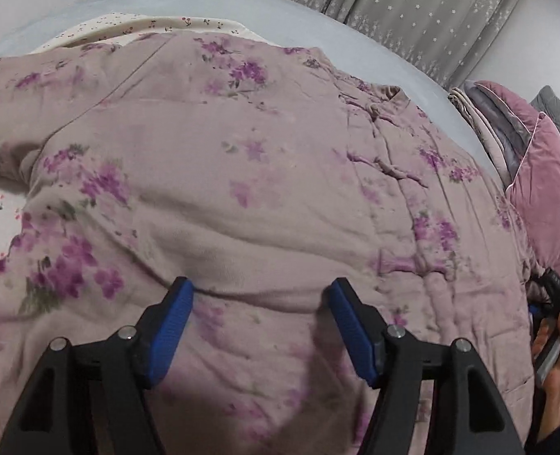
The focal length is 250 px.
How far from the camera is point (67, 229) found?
0.085m

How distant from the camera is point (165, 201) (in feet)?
0.381

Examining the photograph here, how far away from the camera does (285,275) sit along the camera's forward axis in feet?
0.406

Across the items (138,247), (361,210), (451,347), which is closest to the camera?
(451,347)

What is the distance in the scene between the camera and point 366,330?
0.264 feet

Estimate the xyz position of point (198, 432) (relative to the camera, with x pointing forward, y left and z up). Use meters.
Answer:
(0.073, 0.031, -0.084)

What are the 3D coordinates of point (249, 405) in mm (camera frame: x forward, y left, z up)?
(85, 11, -74)

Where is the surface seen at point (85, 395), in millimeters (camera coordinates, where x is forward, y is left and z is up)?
(49, 60, -55)

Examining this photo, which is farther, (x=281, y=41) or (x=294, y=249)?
(x=281, y=41)

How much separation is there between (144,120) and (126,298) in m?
0.112

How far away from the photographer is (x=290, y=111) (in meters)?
0.208

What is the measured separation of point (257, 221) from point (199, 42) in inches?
7.76

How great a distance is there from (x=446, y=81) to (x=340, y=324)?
261.6 cm

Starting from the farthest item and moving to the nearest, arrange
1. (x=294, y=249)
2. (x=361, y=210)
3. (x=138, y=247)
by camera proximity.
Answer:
1. (x=361, y=210)
2. (x=294, y=249)
3. (x=138, y=247)

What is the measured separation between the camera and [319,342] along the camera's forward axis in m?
0.112

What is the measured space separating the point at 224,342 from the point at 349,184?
0.141 meters

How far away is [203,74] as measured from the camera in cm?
17.6

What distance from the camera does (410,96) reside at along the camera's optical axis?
0.525 m

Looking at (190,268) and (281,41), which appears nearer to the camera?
(190,268)

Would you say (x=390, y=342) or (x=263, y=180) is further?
(x=263, y=180)

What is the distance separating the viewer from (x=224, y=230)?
12.2 centimetres

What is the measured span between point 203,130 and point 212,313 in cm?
11.4

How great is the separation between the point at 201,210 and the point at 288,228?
4.8cm
